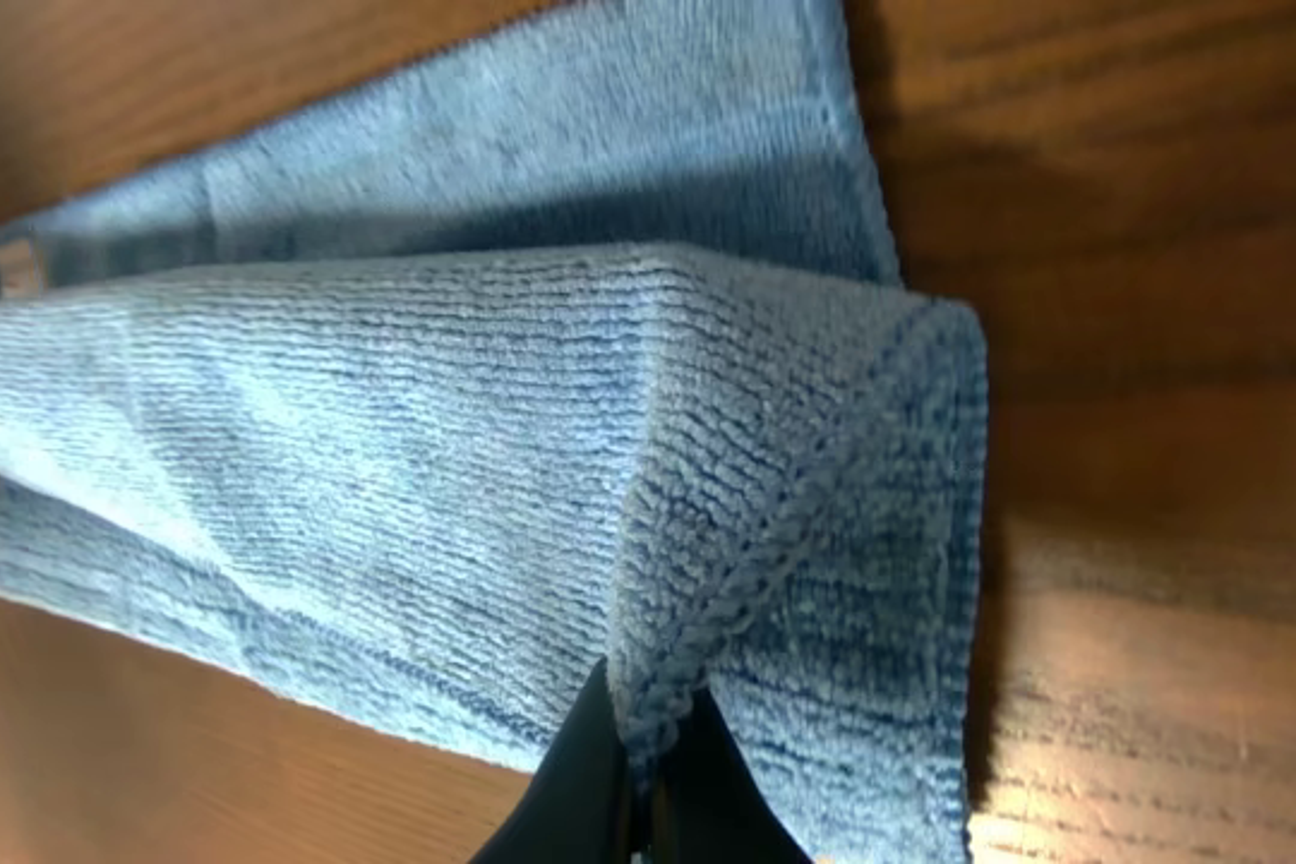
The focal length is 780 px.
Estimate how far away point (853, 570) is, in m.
0.105
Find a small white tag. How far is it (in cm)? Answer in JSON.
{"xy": [10, 260], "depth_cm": 23.5}
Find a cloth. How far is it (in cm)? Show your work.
Location: (406, 481)
Edge pixels: (418, 740), (446, 57)
Apparent size = √((446 - 418)² + (740 - 57)²) = 684 px
Physical size ≈ 12.7 cm
Distance = focal length × physical size / apparent size = 780 × 12.7 / 684 = 14.5 cm
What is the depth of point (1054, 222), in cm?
9.0
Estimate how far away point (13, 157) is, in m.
0.226
